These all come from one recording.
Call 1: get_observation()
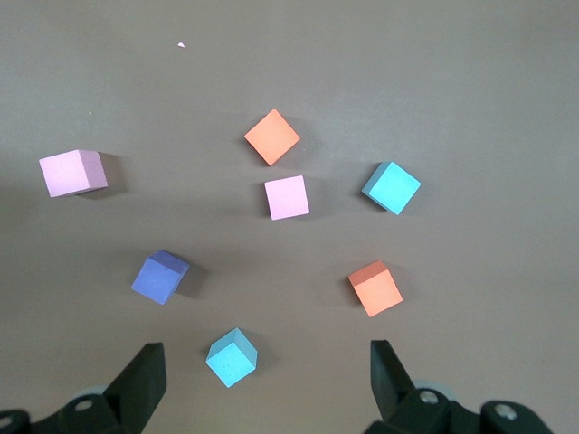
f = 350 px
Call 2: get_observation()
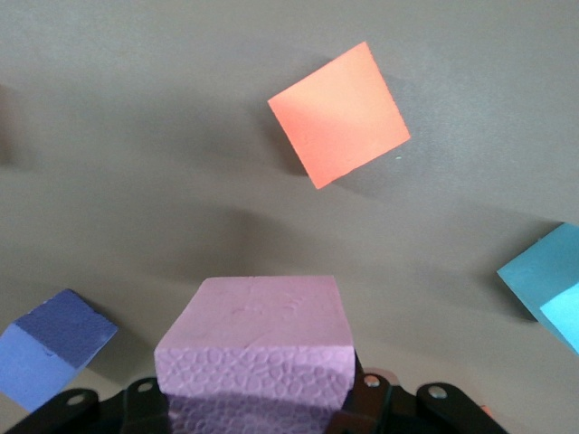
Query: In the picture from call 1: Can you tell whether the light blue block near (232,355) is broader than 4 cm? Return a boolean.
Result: true
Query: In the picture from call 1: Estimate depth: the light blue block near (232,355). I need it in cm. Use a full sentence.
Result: The light blue block near (232,355) lies at roughly 57.5 cm from the camera.
